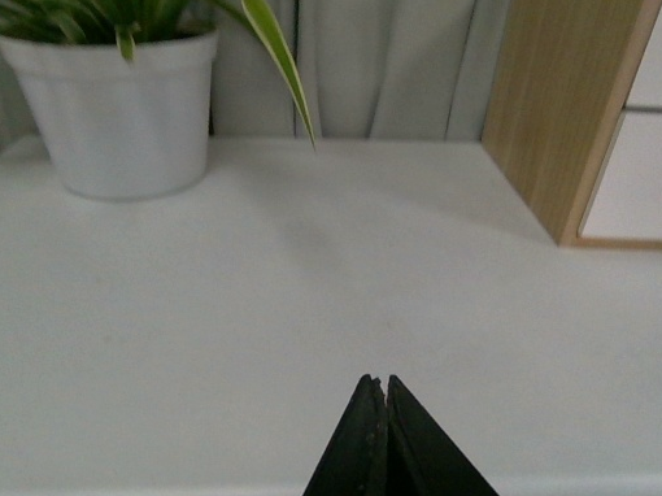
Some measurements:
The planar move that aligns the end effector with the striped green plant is 0.16 m to the left and 0.06 m up.
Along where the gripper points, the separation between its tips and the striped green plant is 0.37 m.
